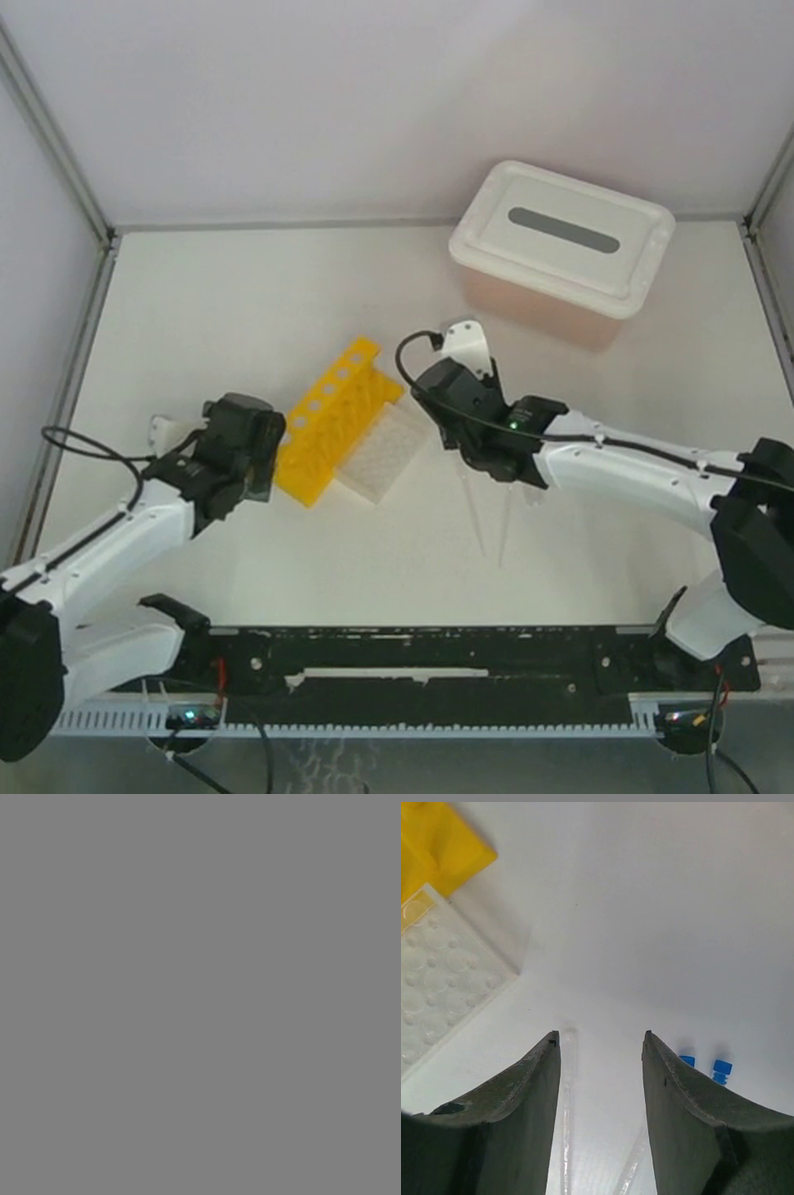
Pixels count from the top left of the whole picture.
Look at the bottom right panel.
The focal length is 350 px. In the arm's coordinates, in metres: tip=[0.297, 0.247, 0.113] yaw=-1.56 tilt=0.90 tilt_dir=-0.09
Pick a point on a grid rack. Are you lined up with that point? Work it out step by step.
Grid rack: at (403, 1024)
Where the gripper would land if lowered vertically: (584, 1022)
Gap right in the image ~ -0.124 m
Gap up in the image ~ 0.000 m
Image right, in the arm's axes = (cos(yaw), sin(yaw)) = (cos(-1.56), sin(-1.56)) = (0.011, -1.000)
Image up, in the arm's axes = (-sin(yaw), cos(yaw)) = (1.000, 0.011)
Move = gap right * image right + gap up * image up = -0.124 * (0.011, -1.000) + 0.000 * (1.000, 0.011) = (-0.001, 0.124) m
Goal = tip + move = (0.297, 0.247) + (-0.001, 0.124) = (0.296, 0.371) m
Distance to move = sqrt((-0.001)**2 + 0.124**2) = 0.124 m
Lined up (within 0.02 m)? 0.124 >= 0.02, so no
